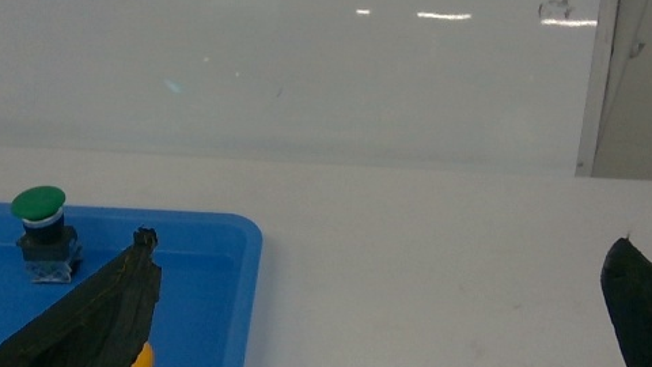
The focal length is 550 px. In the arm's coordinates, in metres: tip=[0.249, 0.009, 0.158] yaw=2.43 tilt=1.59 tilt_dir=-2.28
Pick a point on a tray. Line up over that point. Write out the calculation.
Tray: at (243, 248)
Where the gripper would land: below the picture
Error right in the picture ~ -0.077 m
Error up in the picture ~ 0.281 m
Picture right, in the arm's axes = (cos(yaw), sin(yaw)) = (cos(2.43), sin(2.43)) = (-0.757, 0.653)
Picture up, in the arm's axes = (-sin(yaw), cos(yaw)) = (-0.653, -0.757)
Move = error right * picture right + error up * picture up = -0.077 * (-0.757, 0.653) + 0.281 * (-0.653, -0.757) = (-0.125, -0.263) m
New position = tip + move = (0.249, 0.009) + (-0.125, -0.263) = (0.124, -0.254) m
Distance to move = sqrt((-0.125)**2 + (-0.263)**2) = 0.291 m
Lined up to begin with (within 0.02 m)? 0.291 >= 0.02, so no
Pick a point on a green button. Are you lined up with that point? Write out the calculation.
Green button: at (40, 207)
Where the gripper would land: below the picture
Error right in the picture ~ -0.219 m
Error up in the picture ~ 0.247 m
Picture right, in the arm's axes = (cos(yaw), sin(yaw)) = (cos(2.43), sin(2.43)) = (-0.757, 0.653)
Picture up, in the arm's axes = (-sin(yaw), cos(yaw)) = (-0.653, -0.757)
Move = error right * picture right + error up * picture up = -0.219 * (-0.757, 0.653) + 0.247 * (-0.653, -0.757) = (0.004, -0.330) m
New position = tip + move = (0.249, 0.009) + (0.004, -0.330) = (0.253, -0.321) m
Distance to move = sqrt(0.004**2 + (-0.330)**2) = 0.330 m
Lined up (within 0.02 m)? 0.330 >= 0.02, so no
